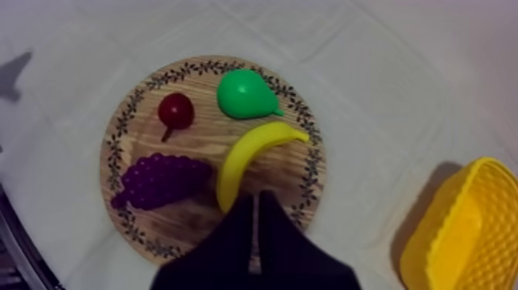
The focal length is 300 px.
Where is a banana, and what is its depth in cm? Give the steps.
Location: (250, 154)
Opposite edges: (216, 190), (289, 125)
Apparent span = √((289 - 216)² + (190 - 125)²) = 98 px
Actual span ≈ 12.3 cm
Depth = focal length × actual span / apparent span = 300 × 12.3 / 98 = 37.7 cm
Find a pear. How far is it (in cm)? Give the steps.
Location: (246, 95)
Opposite edges: (216, 97), (272, 90)
Apparent span = √((272 - 216)² + (97 - 90)²) = 56 px
Actual span ≈ 7.2 cm
Depth = focal length × actual span / apparent span = 300 × 7.2 / 56 = 38.6 cm
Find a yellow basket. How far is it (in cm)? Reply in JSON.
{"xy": [462, 232], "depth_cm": 40.1}
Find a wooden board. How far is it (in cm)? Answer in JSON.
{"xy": [113, 154], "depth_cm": 36.8}
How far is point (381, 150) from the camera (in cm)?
42.4
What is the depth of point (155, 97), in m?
0.398
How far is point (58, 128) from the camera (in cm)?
37.2
